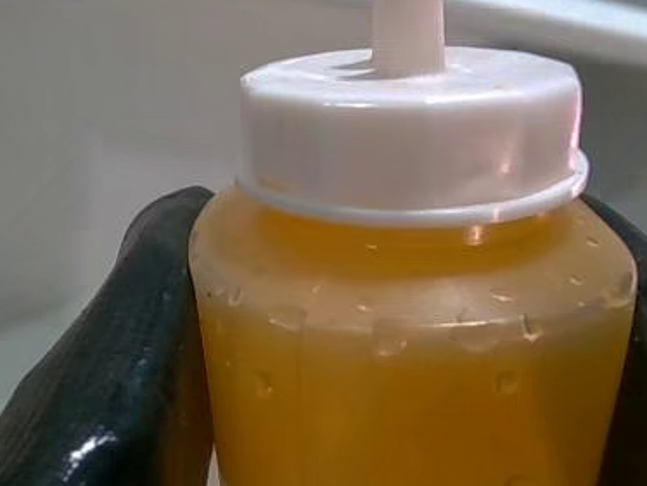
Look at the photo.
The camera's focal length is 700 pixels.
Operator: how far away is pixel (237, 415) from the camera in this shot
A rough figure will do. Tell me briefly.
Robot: 7cm.
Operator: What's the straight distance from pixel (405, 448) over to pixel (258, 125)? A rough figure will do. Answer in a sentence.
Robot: That's roughly 3cm.
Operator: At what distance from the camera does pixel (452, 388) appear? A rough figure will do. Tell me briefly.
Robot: Maybe 6cm.
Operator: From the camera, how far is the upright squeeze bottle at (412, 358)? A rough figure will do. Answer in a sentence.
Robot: The camera is 6cm from the upright squeeze bottle at (412, 358).
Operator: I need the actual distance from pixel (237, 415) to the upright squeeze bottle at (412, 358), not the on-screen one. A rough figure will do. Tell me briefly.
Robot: Best guess: 2cm.
